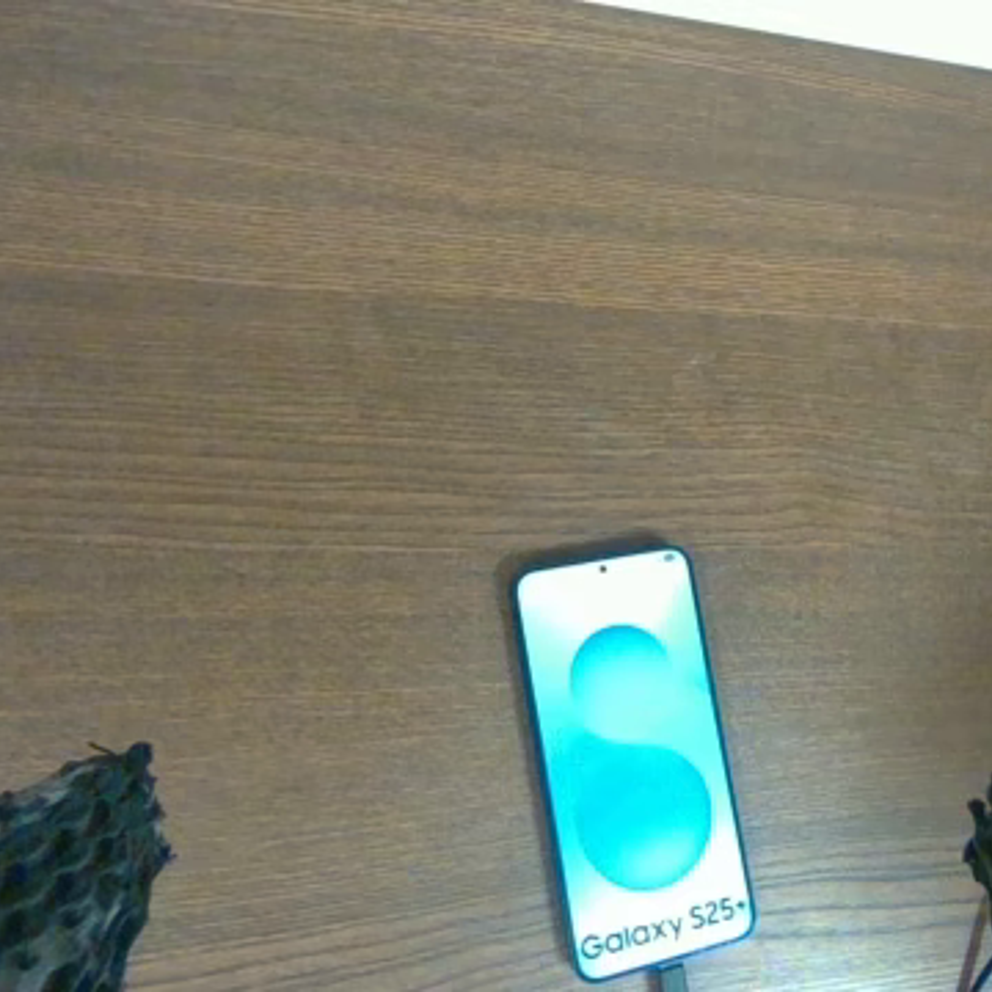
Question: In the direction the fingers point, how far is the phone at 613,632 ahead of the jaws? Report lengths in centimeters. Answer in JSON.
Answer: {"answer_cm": 22.6}

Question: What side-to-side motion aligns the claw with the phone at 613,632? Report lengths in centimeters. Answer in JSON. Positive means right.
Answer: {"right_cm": 1.1}

